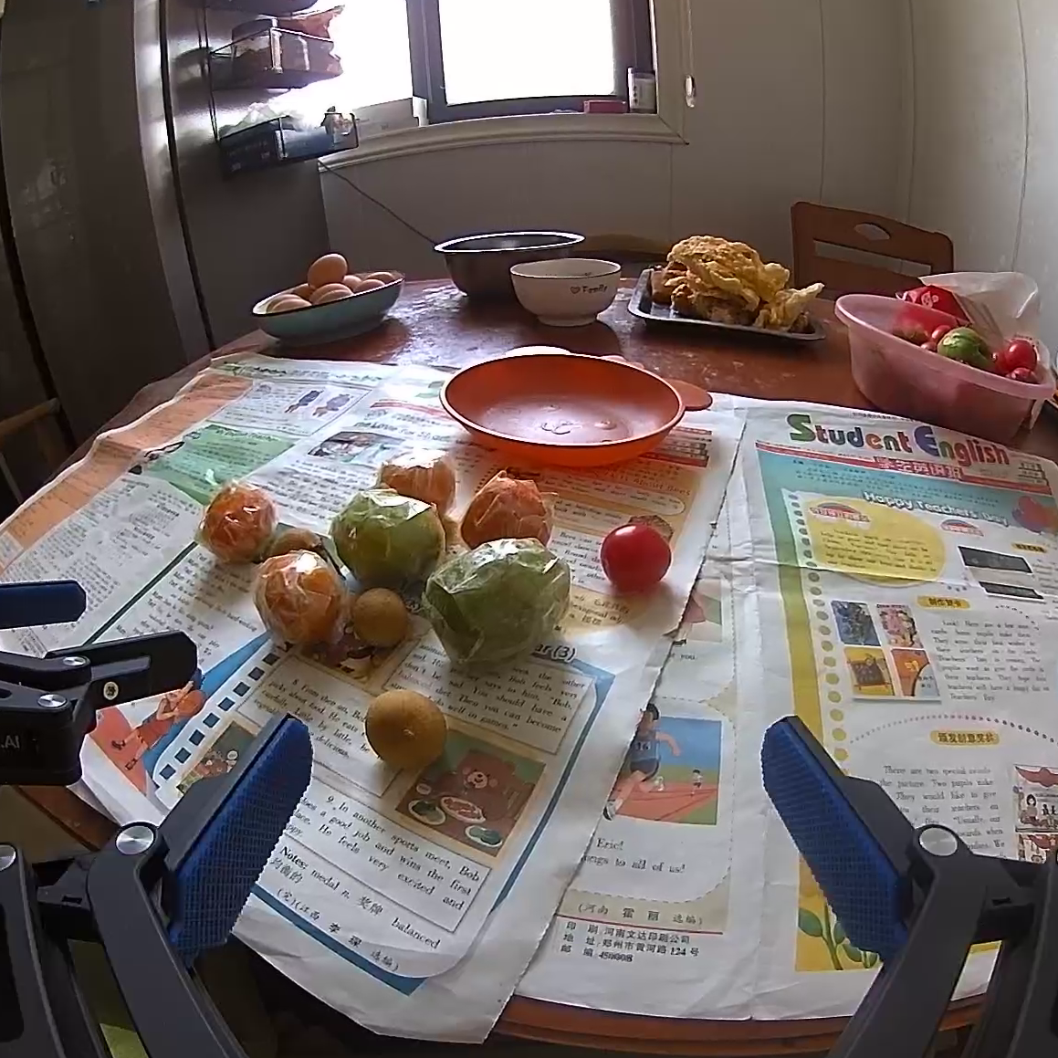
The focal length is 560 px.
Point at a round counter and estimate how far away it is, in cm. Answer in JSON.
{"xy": [725, 350], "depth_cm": 47.5}
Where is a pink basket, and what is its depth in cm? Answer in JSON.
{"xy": [939, 367], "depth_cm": 29.2}
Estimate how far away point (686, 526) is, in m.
0.27
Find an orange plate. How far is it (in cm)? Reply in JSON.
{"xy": [561, 409], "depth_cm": 37.2}
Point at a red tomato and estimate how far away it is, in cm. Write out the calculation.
Pixel: (635, 557)
Opposite edges: (622, 526), (653, 589)
Apparent span = √((653 − 622)² + (589 − 526)²) = 70 px
Actual span ≈ 2.9 cm
Depth = focal length × actual span / apparent span = 560 × 2.9 / 70 = 23.2 cm
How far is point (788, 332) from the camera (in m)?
0.50
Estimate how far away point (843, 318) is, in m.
0.36
